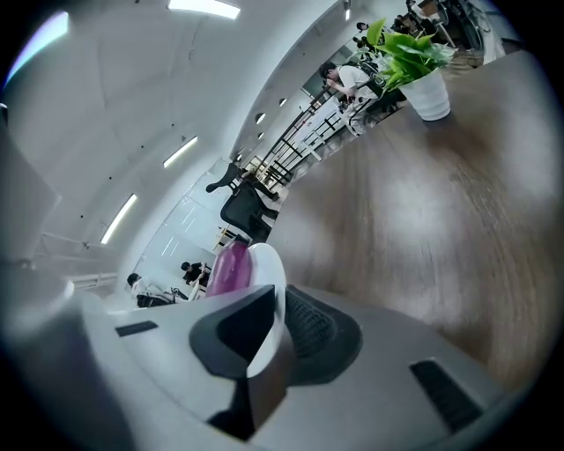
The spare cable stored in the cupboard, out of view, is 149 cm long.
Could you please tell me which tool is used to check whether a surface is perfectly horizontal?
A spirit level.
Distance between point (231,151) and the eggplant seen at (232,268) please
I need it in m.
5.56 metres.
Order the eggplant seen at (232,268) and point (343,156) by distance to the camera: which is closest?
The eggplant seen at (232,268).
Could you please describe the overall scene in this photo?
This is a tilted, wide-angle view of a bright indoor room with a brown wooden table in front. A green plant in a white pot stands on the table, and a shiny purple object is by the gripper. Chairs and several people can be seen in the background.
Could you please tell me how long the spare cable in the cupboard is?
The spare cable is 149 cm long.
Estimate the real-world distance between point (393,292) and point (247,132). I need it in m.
6.20 metres.
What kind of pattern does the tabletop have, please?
The tabletop has a brown wood-grain pattern.
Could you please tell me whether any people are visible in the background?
Yes, there are.
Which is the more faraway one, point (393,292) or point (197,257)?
Point (197,257).
